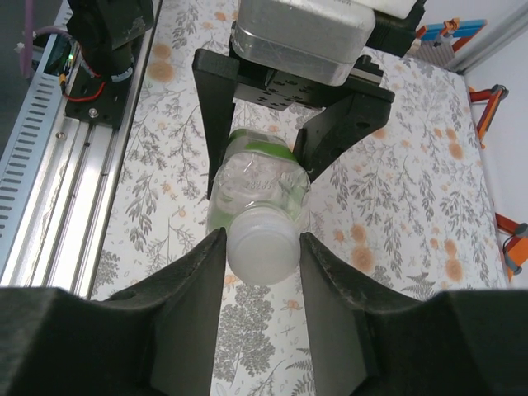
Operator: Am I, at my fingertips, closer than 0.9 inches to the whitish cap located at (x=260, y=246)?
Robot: Yes.
